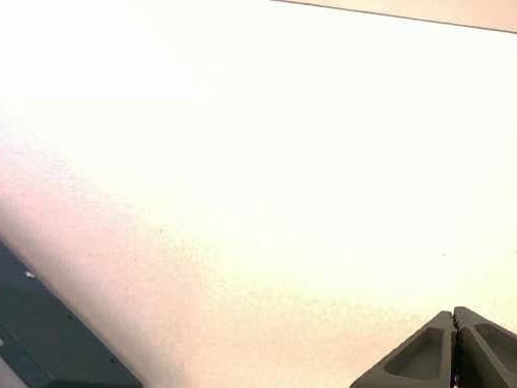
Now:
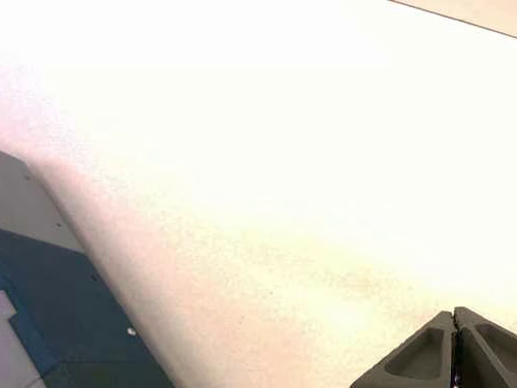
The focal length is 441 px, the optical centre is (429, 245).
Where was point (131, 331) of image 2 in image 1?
[29, 274]
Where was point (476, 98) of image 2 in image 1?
[326, 57]
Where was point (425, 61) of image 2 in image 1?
[283, 36]
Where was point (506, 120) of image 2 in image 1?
[352, 70]
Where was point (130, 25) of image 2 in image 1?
[16, 38]
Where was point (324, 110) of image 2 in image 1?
[199, 84]
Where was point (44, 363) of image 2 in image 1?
out of view
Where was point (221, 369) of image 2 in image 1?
[119, 298]
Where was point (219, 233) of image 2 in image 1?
[111, 191]
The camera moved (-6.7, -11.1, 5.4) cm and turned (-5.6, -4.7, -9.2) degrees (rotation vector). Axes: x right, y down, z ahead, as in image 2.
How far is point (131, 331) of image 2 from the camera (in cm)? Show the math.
In image 1: (29, 274)
Lens distortion: too large to triangulate
Estimated depth ~ 28.1 cm
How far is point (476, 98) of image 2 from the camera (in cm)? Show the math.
In image 1: (326, 57)
Lens distortion: small
With the camera's turn undone = (326, 57) rotated by (5.6, 4.7, 9.2) degrees = (395, -5)
Shift in y = -5 - 98 = -103 px
Pixels from centre = -5 - 245 = -250 px
Depth = (focal length * move down - pixels from centre * move ahead) / shift = (441 * (-11.1) - (-250) * 5.4) / (-103) = (-4895.1 - (-1350)) / (-103) = -3545.1 / (-103) = 34.4 cm
